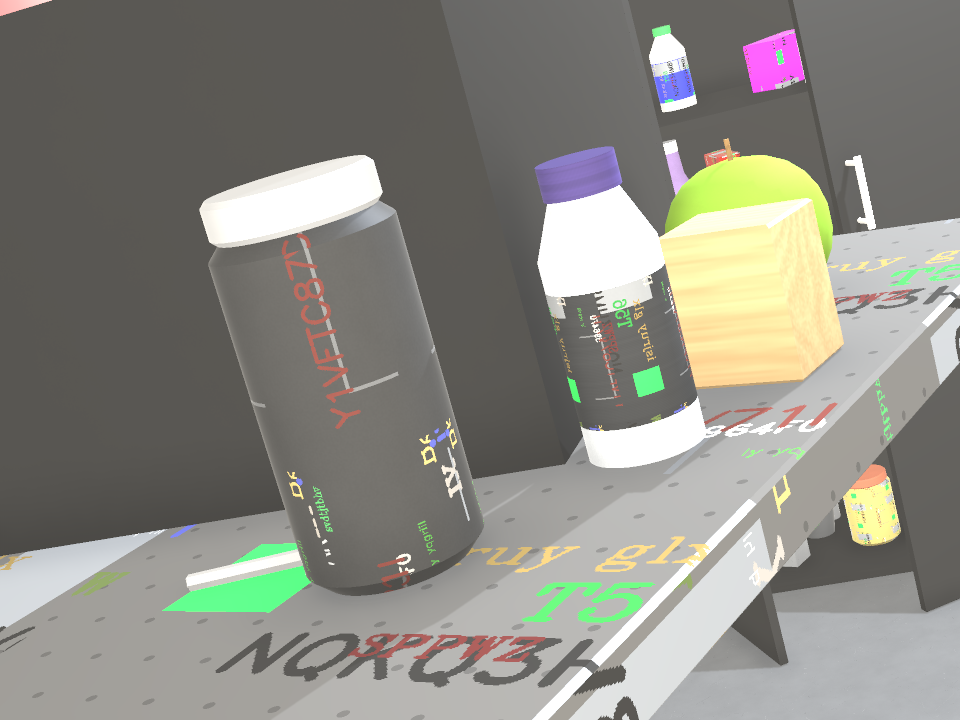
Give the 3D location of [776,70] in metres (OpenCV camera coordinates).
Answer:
(0.472, -0.461, 2.505)

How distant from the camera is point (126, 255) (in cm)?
63.5

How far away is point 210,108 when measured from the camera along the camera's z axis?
60.5 centimetres

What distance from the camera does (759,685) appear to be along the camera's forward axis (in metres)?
2.33

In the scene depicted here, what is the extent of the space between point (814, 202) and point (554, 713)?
1.244 feet

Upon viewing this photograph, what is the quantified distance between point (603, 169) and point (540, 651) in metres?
0.20

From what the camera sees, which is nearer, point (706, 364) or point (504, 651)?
point (504, 651)

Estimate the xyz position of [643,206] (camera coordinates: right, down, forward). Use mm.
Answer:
(84, -79, 809)

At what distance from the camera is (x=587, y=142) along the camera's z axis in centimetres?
72.7

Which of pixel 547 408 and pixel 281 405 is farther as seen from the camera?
pixel 547 408

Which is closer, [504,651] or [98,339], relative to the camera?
[504,651]

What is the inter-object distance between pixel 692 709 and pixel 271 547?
1806 mm

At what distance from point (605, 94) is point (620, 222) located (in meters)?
0.22

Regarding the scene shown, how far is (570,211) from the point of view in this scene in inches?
22.40

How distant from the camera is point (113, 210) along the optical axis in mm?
630

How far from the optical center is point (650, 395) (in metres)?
0.58

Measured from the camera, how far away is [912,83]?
2.27 metres
